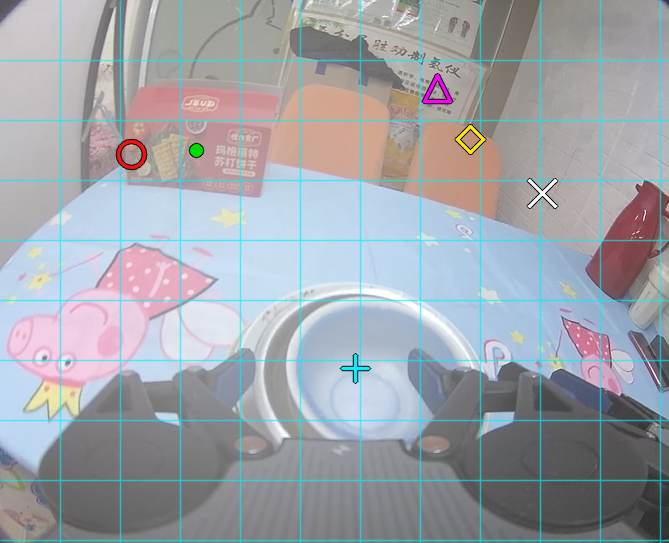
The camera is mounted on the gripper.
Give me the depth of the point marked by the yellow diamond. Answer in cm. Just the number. 98.3
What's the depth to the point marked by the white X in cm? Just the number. 96.5
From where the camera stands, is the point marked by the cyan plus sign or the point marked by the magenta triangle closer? point marked by the cyan plus sign
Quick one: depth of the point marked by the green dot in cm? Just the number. 38.1
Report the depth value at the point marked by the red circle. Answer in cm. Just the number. 35.9
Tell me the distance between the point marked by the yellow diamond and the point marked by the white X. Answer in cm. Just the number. 34.1
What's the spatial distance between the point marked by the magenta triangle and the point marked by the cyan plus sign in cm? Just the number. 145.7
